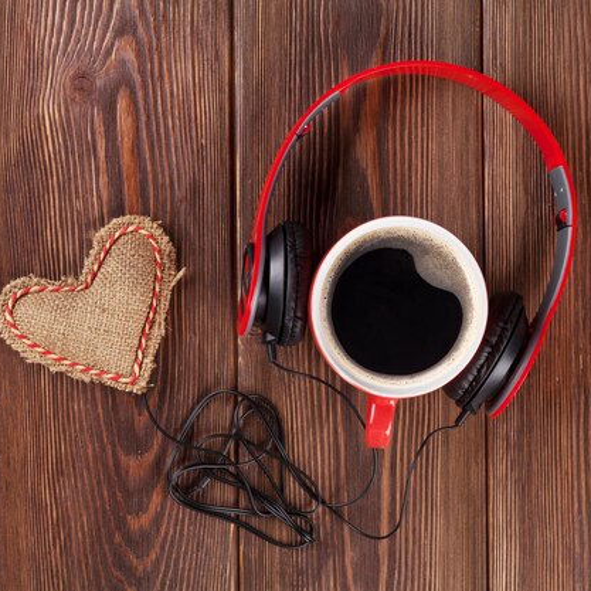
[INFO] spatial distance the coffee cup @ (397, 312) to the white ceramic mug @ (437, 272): 2.8 cm
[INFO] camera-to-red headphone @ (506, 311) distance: 47.5 cm
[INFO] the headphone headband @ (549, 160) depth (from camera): 48.8 cm
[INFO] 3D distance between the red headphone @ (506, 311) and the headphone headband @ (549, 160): 8.2 cm
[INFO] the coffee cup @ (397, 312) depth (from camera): 47.7 cm
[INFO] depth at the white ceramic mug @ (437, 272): 47.6 cm
